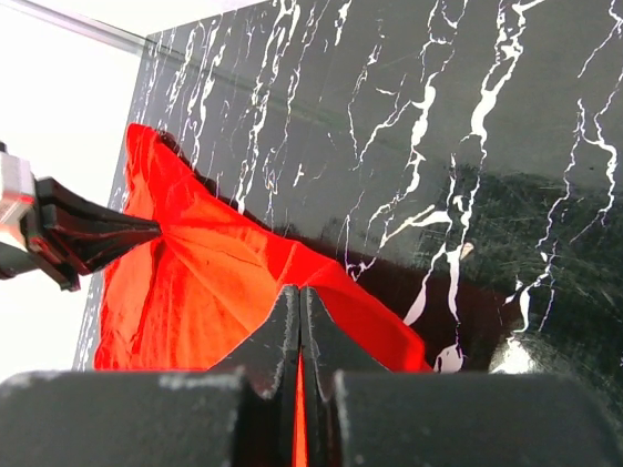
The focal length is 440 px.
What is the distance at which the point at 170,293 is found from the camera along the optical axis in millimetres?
452

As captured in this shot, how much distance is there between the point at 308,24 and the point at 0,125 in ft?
2.130

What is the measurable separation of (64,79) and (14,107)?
0.092 meters

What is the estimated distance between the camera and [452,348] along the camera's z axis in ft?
0.589

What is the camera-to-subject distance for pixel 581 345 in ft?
0.466

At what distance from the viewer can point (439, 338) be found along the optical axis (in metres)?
0.185

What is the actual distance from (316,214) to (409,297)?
91 millimetres

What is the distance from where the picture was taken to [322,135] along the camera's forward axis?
27.8 centimetres

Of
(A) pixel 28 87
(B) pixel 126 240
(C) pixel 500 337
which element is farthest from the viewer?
(A) pixel 28 87

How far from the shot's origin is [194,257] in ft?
1.286

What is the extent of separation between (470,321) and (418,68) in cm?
12.7

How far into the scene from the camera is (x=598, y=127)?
148mm

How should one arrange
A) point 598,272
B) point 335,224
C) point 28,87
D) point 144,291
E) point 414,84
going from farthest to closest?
1. point 28,87
2. point 144,291
3. point 335,224
4. point 414,84
5. point 598,272

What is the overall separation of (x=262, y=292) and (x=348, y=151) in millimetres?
112

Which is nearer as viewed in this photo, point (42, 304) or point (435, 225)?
point (435, 225)

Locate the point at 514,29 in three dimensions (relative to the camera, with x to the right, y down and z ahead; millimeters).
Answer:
(84, -84, 180)

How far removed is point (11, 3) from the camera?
659 mm

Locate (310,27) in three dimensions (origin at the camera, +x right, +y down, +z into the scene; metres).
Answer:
(0.000, -0.147, 0.310)

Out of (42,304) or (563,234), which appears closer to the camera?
(563,234)

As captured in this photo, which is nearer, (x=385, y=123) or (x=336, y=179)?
(x=385, y=123)

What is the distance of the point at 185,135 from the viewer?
1.623 feet

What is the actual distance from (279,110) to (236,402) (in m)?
0.312

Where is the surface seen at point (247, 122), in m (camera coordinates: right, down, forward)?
(-0.054, -0.094, 0.369)
